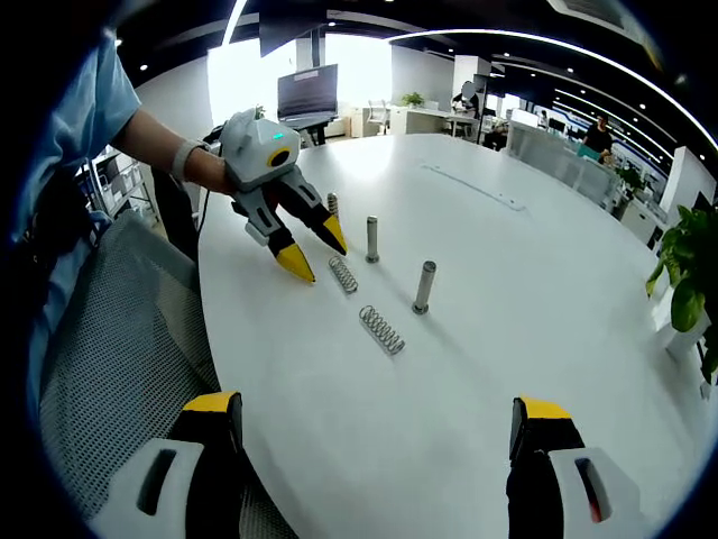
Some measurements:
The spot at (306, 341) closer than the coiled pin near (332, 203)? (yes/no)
yes

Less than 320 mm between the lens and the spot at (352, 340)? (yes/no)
yes

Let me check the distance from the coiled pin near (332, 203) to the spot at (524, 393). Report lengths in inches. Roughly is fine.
Looks like 12 in.

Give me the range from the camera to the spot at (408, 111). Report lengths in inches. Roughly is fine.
Looks like 115 in.

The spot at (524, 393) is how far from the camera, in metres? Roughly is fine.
Approximately 0.17 m.

